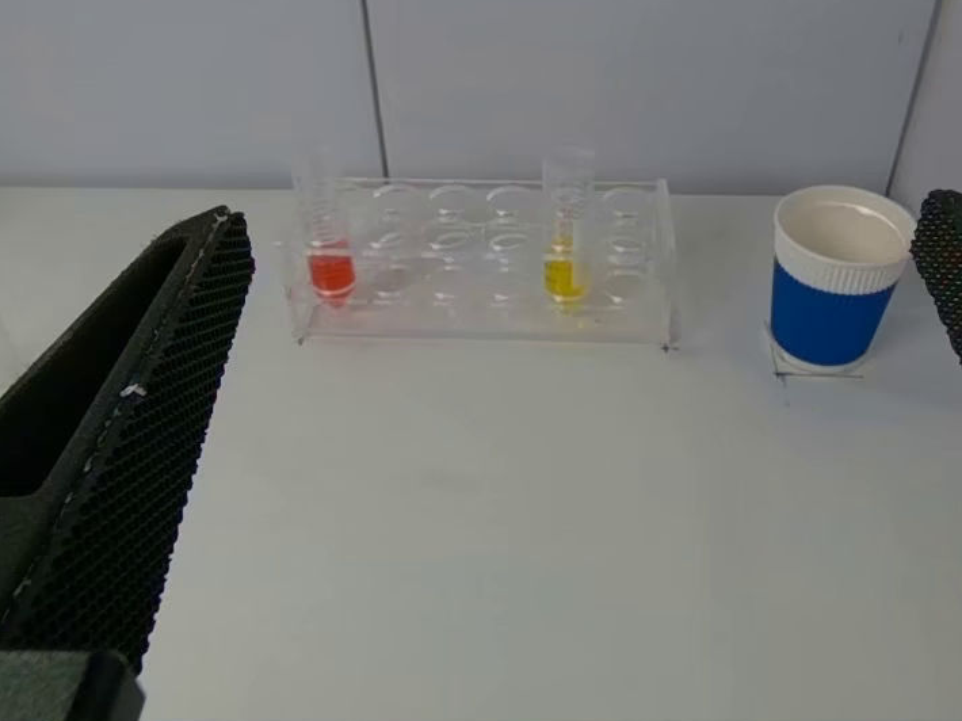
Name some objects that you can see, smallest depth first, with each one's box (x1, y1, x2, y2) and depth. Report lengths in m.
blue and white cup: [768, 186, 916, 373]; 0.500 m
test tube: [294, 150, 356, 302]; 0.536 m
clear test tube rack: [280, 178, 676, 348]; 0.602 m
test tube: [543, 148, 593, 304]; 0.660 m

